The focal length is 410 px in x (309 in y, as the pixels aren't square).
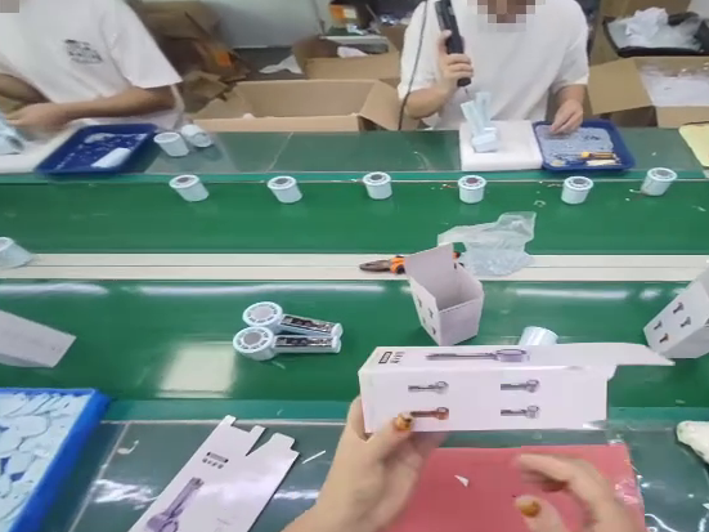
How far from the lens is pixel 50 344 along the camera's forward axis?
0.821 meters

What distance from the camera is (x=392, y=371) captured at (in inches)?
12.53

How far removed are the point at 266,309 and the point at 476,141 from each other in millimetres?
741

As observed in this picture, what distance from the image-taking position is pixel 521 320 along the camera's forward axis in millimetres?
938

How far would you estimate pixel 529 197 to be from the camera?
0.904 m

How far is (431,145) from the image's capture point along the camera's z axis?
121.7 centimetres

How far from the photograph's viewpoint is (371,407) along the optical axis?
0.323 meters

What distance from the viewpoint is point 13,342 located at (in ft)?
2.514

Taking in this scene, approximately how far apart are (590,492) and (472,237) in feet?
1.668

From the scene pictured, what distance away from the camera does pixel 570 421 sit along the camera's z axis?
284 mm

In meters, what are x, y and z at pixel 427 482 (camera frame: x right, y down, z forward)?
(0.092, 0.376, 0.500)

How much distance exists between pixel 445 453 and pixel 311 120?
1.623 m

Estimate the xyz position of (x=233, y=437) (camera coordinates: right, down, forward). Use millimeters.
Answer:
(-173, 332, 625)

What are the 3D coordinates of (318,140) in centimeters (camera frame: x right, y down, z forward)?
(-8.6, -45.3, 122.0)

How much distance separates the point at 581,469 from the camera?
0.251 metres

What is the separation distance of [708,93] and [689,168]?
82.1 centimetres
